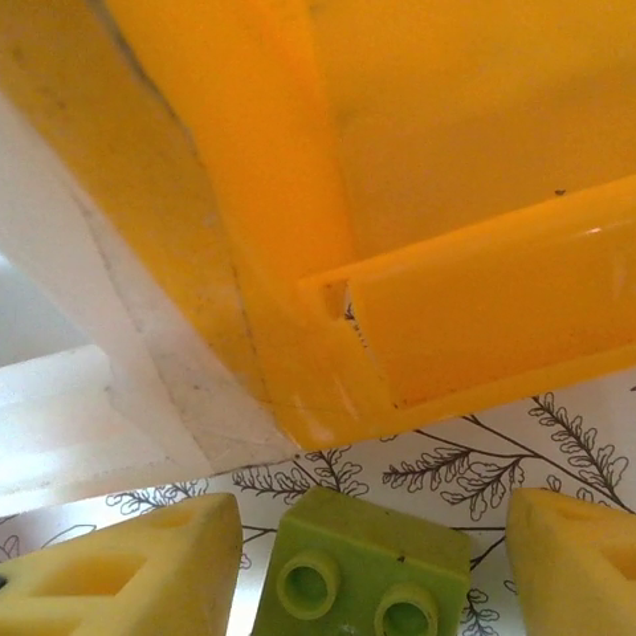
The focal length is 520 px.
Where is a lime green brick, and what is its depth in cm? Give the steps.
Position in the image: (359, 569)
Endpoints: (272, 558), (462, 604)
Size in pixels = √((462 − 272)² + (604 − 558)²) = 195 px
Physical size ≈ 3.2 cm
Distance from the camera = focal length × physical size ÷ size in pixels = 520 × 3.2 ÷ 195 = 8.5 cm
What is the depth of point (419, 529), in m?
0.09
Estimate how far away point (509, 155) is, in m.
0.10
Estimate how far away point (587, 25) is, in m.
0.09
